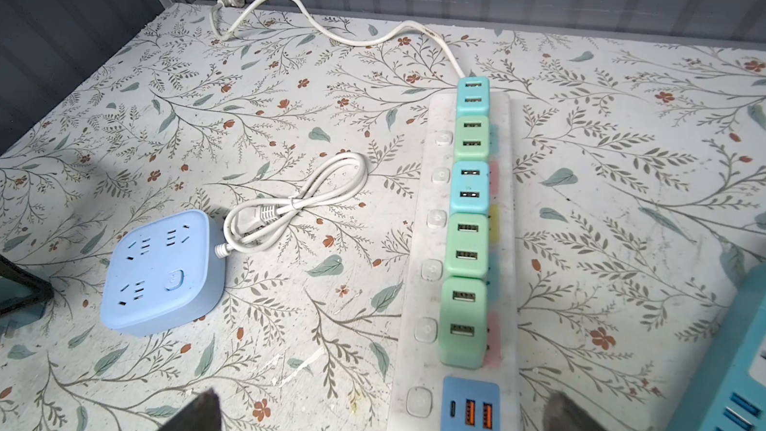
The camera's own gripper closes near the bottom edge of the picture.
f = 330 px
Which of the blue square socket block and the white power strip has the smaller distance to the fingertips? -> The white power strip
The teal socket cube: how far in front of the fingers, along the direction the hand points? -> 5.5 cm
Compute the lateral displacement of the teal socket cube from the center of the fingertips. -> 20.9 cm right
